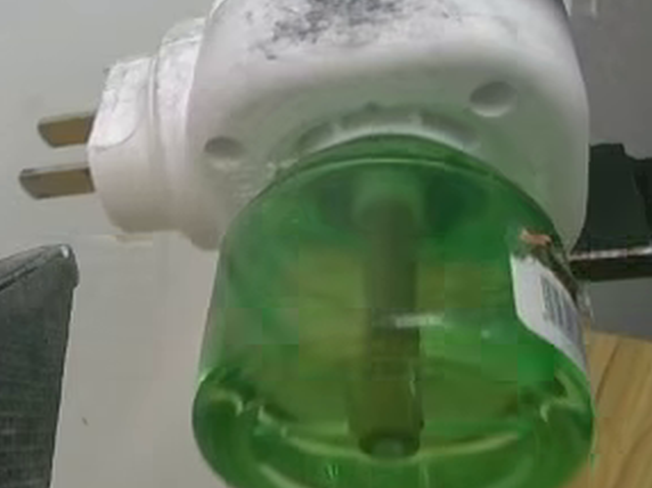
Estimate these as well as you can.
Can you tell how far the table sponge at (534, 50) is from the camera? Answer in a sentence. I can't find the table sponge in this picture.
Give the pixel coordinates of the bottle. (395, 345)
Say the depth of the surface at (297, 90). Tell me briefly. Approximately 98 millimetres.
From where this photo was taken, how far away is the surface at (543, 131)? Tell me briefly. Around 102 millimetres.
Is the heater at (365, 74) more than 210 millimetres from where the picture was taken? No.
